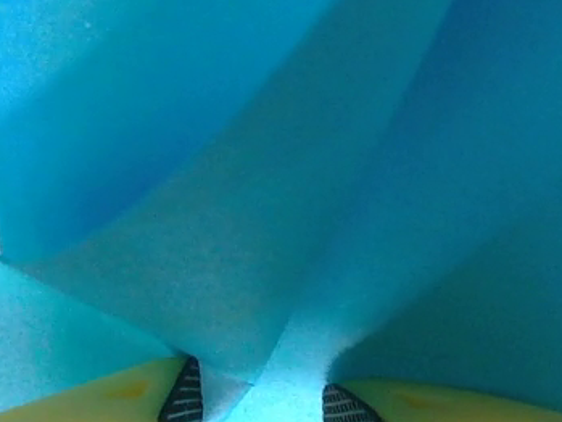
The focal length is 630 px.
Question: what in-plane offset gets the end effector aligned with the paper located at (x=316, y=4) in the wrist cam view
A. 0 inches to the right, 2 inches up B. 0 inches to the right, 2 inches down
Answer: A

